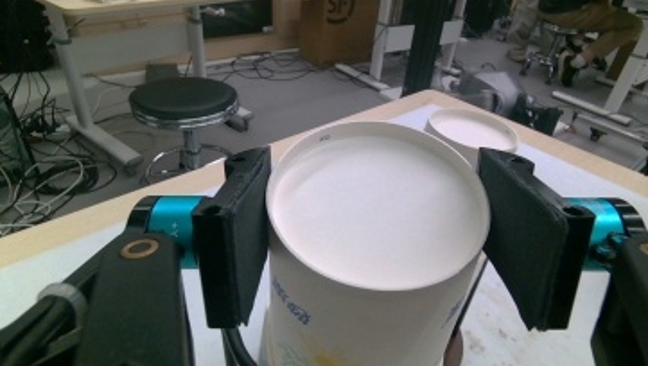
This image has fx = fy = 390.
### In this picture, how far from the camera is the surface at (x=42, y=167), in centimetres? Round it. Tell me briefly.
The estimated depth of the surface at (x=42, y=167) from the camera is 149 cm.

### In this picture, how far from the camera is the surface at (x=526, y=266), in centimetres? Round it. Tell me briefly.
The estimated depth of the surface at (x=526, y=266) from the camera is 8 cm.

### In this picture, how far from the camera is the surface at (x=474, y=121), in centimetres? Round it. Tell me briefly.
The estimated depth of the surface at (x=474, y=121) from the camera is 24 cm.

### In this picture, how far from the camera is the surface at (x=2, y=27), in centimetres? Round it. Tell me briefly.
The estimated depth of the surface at (x=2, y=27) from the camera is 208 cm.

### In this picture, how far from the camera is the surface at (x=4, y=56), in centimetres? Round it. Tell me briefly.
The estimated depth of the surface at (x=4, y=56) from the camera is 215 cm.

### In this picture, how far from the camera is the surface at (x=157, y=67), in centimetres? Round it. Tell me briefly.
The estimated depth of the surface at (x=157, y=67) from the camera is 208 cm.

